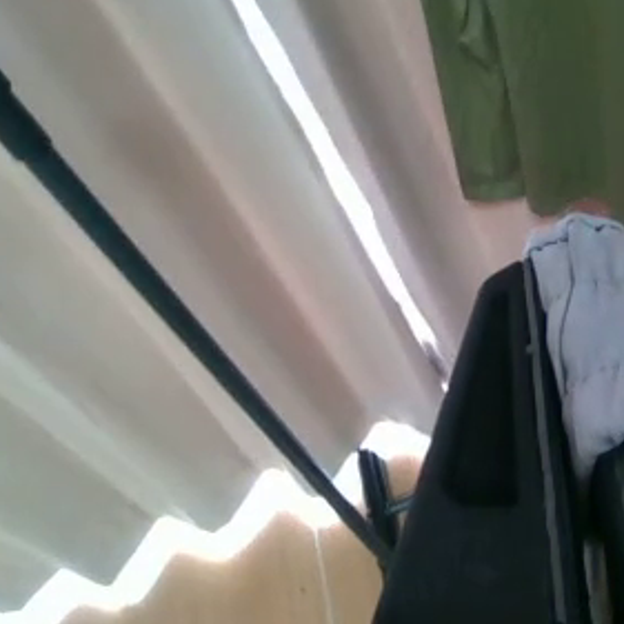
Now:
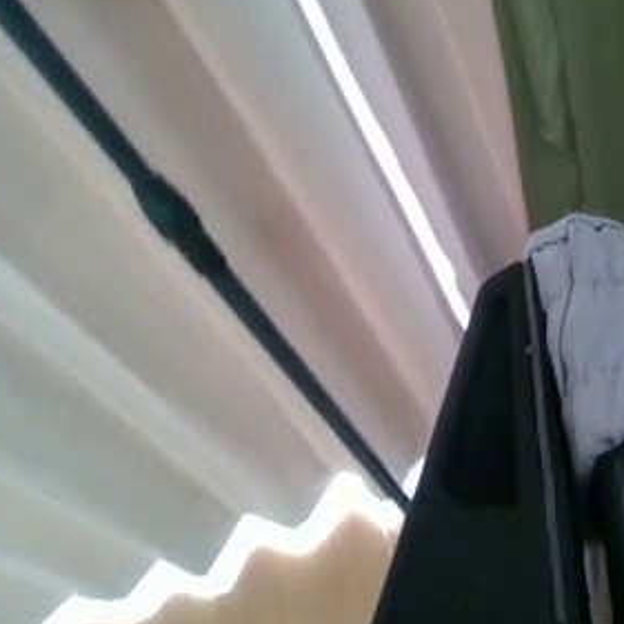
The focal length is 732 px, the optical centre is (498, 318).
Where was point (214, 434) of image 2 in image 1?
[108, 410]
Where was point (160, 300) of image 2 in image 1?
[32, 246]
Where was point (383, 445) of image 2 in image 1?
[308, 433]
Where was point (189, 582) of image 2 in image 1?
[95, 592]
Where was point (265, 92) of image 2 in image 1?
out of view
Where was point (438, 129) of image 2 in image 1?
[342, 38]
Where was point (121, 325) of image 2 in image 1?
out of view
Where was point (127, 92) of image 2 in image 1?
out of view
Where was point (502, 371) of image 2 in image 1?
on the gripper
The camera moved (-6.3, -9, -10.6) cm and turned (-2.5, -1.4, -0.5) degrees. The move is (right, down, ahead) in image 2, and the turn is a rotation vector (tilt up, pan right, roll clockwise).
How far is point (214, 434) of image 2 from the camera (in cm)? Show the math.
Match in image 1: (108, 410)
Lens distortion: small
Without the rotation = (108, 410) rotated by (2.5, 1.4, 0.5) degrees = (132, 373)
Parallax in x = 132 - 214 = -82 px
Pixels from centre = 132 - 498 = -366 px
Depth = (focal length * move right - pixels from centre * move ahead) / parallax = (732 * (-6.3) - (-366) * (-10.6)) / (-82) = (-4611.6 - 3879.6) / (-82) = -8491.2 / (-82) = 103.6 cm
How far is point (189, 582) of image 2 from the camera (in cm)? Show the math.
Match in image 1: (95, 592)
Lens distortion: small
Without the rotation = (95, 592) rotated by (2.5, 1.4, 0.5) degrees = (122, 550)
Parallax in x = 122 - 189 = -67 px
Pixels from centre = 122 - 498 = -376 px
Depth = (focal length * move right - pixels from centre * move ahead) / parallax = (732 * (-6.3) - (-376) * (-10.6)) / (-67) = (-4611.6 - 3985.6) / (-67) = -8597.2 / (-67) = 128.3 cm
